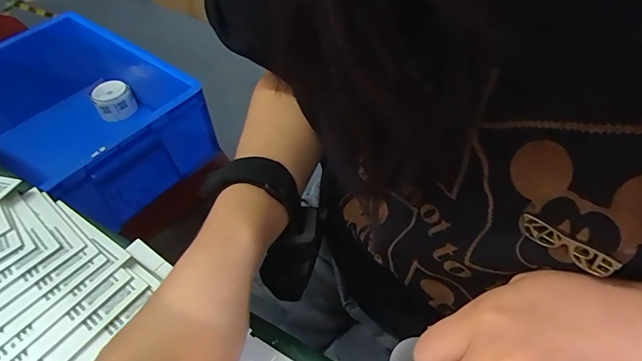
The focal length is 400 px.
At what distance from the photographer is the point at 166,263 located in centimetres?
27.2

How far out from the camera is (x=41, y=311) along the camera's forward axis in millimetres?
228

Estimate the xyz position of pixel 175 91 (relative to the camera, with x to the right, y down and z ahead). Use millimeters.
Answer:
(-308, -189, 854)

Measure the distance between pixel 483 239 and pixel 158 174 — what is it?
0.551 metres

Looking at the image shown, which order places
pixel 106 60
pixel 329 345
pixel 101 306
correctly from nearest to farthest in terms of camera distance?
1. pixel 101 306
2. pixel 329 345
3. pixel 106 60

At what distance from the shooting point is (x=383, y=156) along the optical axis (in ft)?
0.980

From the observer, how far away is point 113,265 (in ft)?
0.802

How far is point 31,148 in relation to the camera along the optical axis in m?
0.802

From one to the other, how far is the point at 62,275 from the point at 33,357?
0.153 feet

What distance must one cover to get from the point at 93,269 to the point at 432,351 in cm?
19.8

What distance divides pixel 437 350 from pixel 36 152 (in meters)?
0.895

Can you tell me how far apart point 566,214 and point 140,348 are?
0.178 meters

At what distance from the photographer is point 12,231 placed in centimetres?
26.5

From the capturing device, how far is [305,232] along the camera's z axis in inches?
10.51

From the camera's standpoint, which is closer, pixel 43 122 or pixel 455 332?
pixel 455 332

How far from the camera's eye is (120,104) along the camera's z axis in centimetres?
77.3

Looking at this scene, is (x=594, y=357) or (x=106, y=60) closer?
(x=594, y=357)

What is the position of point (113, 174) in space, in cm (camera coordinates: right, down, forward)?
(-28.3, -0.8, 55.0)

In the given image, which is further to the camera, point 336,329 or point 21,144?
point 21,144

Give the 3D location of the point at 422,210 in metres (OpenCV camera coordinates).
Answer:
(0.061, 0.018, 0.244)

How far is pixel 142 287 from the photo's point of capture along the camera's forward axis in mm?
234

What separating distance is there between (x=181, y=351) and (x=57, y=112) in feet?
2.791

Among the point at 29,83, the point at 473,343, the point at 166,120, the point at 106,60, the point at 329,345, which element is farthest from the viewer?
the point at 106,60
